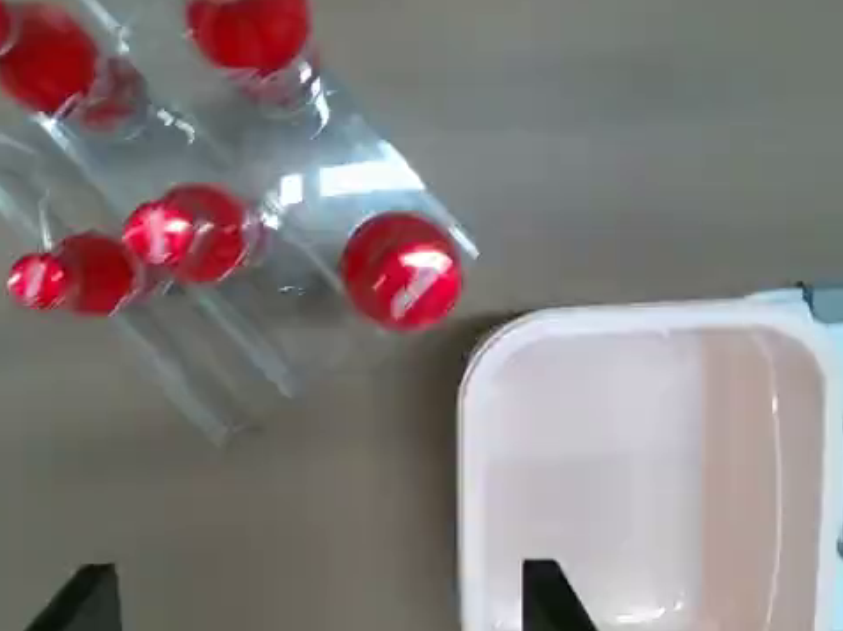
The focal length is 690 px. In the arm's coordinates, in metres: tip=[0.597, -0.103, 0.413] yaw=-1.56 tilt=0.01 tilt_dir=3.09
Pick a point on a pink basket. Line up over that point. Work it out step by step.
Pink basket: pixel (478, 379)
Going straight down, the gripper lands at: (356, 330)
Gap right in the image ≈ 0.076 m
Gap up in the image ≈ -0.012 m
Image right, in the arm's axes = (cos(yaw), sin(yaw)) = (cos(-1.56), sin(-1.56)) = (0.011, -1.000)
Image up, in the arm's axes = (-sin(yaw), cos(yaw)) = (1.000, 0.011)
Move = gap right × image right + gap up × image up = 0.076 × (0.011, -1.000) + (-0.012) × (1.000, 0.011) = (-0.011, -0.076) m
Target = tip + move = (0.597, -0.103) + (-0.011, -0.076) = (0.586, -0.179) m
Distance to move = √((-0.011)² + (-0.076)²) = 0.077 m
Lined up before moving (within 0.02 m)? 0.077 ≥ 0.02, so no
